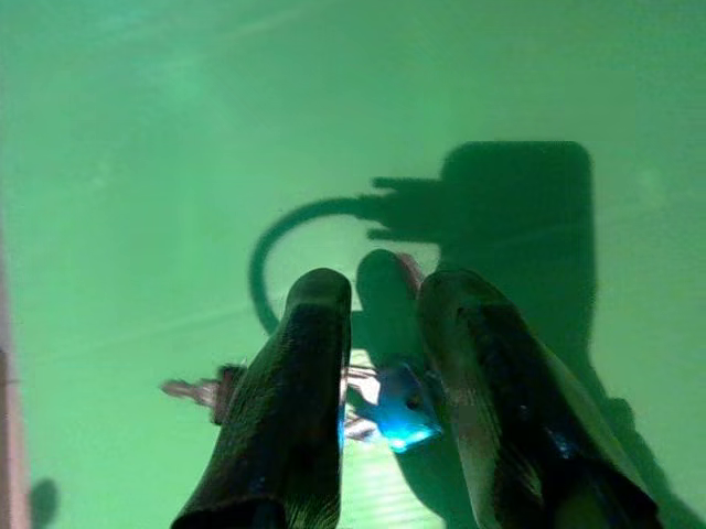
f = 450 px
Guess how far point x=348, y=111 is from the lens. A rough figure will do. 15 centimetres
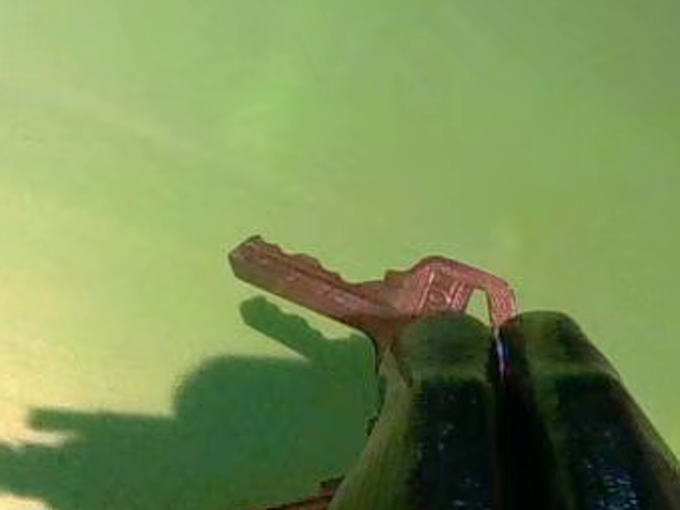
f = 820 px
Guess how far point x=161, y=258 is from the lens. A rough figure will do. 15 centimetres
